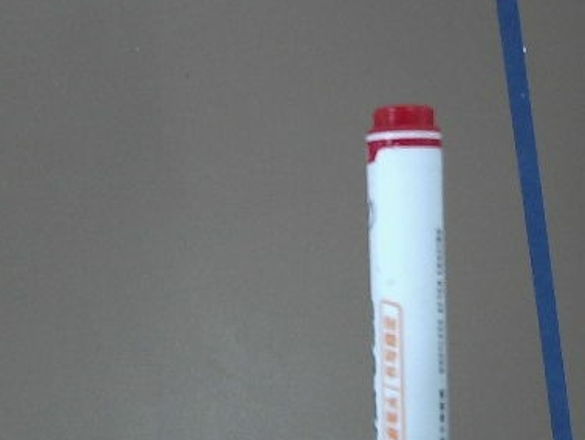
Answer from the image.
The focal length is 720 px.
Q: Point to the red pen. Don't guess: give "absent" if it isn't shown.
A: x=407, y=344
